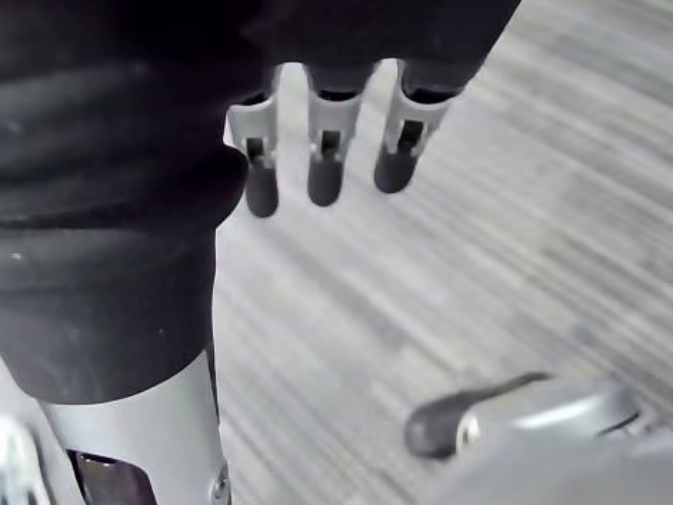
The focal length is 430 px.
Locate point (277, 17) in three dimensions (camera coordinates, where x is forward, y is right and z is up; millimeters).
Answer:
(64, -9, 34)

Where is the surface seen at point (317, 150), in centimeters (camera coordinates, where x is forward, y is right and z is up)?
(17.0, -0.8, 3.9)

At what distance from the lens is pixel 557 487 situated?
166 millimetres

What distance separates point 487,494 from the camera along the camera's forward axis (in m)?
0.176

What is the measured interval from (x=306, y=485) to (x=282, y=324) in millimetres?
241

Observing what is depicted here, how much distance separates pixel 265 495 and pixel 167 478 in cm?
65.4

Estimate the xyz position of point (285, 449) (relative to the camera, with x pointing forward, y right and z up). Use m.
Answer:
(0.635, -0.078, -0.298)

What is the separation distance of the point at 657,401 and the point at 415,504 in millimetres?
310

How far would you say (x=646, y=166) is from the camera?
0.566 meters

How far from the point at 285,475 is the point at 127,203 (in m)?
0.669

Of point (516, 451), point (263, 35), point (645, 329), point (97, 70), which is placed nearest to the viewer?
point (97, 70)

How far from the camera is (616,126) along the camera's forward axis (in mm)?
588

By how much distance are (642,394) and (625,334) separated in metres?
0.069

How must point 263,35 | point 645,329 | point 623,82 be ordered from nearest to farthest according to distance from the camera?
1. point 263,35
2. point 645,329
3. point 623,82

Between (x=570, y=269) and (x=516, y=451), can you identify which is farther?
(x=570, y=269)

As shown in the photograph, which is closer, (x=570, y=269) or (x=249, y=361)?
(x=570, y=269)

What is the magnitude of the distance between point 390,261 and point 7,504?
0.882m

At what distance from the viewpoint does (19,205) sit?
0.046m

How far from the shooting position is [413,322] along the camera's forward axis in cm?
61.2

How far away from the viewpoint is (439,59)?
0.299 feet

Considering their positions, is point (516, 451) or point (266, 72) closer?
point (266, 72)

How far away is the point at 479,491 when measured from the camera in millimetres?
181

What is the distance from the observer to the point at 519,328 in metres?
0.566
